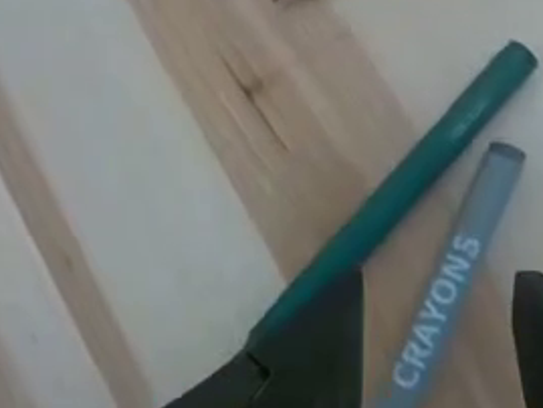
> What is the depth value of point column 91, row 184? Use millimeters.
152
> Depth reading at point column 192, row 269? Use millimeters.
144
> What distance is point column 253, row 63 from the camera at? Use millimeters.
146
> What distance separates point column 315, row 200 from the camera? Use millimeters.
139
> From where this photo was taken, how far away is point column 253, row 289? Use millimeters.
141
